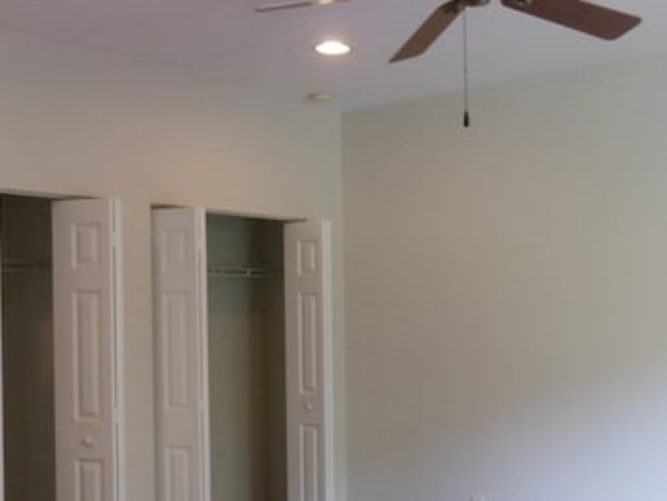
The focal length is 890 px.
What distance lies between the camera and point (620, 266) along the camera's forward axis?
483 cm

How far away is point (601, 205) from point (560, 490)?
161cm

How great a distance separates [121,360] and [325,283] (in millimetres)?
1532

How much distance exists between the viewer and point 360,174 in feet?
19.6

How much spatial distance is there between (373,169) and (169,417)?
2.15 m

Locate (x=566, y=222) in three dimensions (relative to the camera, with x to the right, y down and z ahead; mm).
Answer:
(1320, -156, 5043)

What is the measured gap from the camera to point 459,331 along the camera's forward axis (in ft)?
17.9

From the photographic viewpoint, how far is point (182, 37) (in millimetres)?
4298

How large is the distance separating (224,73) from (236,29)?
2.71 ft

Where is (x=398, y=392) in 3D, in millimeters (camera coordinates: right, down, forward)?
(418, 915, 5726)

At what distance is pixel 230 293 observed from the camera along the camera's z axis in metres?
6.21

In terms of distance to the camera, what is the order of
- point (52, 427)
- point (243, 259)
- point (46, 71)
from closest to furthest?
point (46, 71)
point (52, 427)
point (243, 259)

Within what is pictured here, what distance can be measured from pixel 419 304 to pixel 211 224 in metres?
1.55

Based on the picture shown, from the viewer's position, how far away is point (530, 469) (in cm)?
512

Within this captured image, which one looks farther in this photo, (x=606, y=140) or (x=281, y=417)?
(x=281, y=417)

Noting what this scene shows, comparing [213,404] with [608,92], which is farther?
[213,404]

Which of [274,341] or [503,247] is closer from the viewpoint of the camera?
[503,247]

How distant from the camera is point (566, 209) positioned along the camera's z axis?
5048mm

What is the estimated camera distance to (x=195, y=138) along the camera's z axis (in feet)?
16.5

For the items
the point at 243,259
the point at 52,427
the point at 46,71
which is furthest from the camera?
the point at 243,259

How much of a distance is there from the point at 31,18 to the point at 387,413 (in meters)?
3.22

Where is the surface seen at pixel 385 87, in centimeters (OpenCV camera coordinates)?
(31, -97, 533)

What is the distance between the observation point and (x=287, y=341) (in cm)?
571
